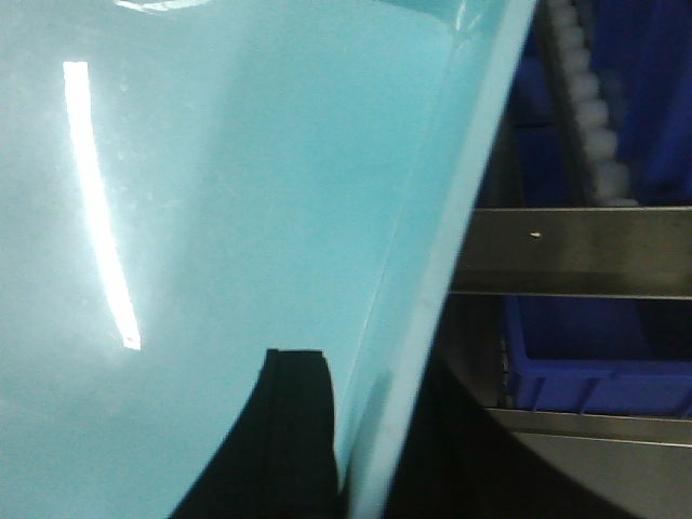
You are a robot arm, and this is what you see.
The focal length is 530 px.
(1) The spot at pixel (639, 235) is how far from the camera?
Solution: 33.6 cm
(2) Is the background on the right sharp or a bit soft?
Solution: A bit soft and dim
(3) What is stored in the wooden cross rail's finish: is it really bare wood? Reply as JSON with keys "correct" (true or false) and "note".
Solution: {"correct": false, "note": "The rail is not wooden; it looks like shiny metal."}
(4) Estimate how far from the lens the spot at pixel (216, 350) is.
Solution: 17.5 cm
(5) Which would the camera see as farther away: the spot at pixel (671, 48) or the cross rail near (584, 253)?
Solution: The cross rail near (584, 253)
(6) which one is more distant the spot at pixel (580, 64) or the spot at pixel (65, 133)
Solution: The spot at pixel (580, 64)
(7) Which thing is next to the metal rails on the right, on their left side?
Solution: A large light turquoise tray-like surface is to the left of the metal rails.
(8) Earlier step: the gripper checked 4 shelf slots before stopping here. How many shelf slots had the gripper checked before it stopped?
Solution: 4 shelf slots
